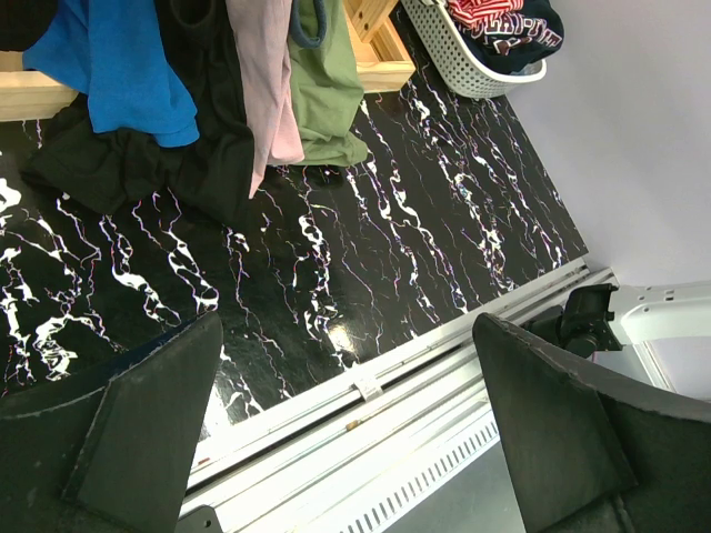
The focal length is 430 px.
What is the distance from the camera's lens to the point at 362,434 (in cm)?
49.6

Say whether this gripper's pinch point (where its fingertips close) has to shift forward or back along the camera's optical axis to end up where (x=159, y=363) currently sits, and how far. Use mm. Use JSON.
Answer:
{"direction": "back", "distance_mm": 50}

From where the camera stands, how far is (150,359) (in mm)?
99

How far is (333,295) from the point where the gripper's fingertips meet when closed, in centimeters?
39.2

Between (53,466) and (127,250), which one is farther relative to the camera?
(127,250)

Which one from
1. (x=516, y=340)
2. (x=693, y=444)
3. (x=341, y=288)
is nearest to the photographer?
(x=693, y=444)

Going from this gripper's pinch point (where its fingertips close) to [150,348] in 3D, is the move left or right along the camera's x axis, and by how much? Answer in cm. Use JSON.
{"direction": "left", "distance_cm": 5.0}

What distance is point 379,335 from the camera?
553 mm

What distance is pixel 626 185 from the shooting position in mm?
787

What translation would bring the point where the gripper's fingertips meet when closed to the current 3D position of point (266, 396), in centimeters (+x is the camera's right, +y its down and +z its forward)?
(-9.5, 11.5, 31.0)

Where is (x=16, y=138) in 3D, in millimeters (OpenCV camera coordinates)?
(-341, -132, 428)

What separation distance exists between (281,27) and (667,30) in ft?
2.156

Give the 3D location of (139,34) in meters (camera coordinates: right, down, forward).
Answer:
(-0.201, -0.217, 0.395)

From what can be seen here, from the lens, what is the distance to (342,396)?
501 mm

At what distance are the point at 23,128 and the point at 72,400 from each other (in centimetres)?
49.1

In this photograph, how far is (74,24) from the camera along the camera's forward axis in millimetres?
400

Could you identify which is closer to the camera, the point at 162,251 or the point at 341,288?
the point at 162,251

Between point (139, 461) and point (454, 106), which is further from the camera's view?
point (454, 106)

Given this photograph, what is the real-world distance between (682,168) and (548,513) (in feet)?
2.710

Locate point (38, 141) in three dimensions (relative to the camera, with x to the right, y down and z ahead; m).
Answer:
(-0.326, -0.132, 0.437)

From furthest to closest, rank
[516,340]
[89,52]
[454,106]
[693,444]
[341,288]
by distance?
[454,106], [341,288], [89,52], [516,340], [693,444]

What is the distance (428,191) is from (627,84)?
412 millimetres

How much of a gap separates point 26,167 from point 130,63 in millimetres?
145

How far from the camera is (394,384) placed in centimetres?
54.4

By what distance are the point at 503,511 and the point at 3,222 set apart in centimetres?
64.3

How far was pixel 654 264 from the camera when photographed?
78.6 cm

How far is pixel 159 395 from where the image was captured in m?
0.100
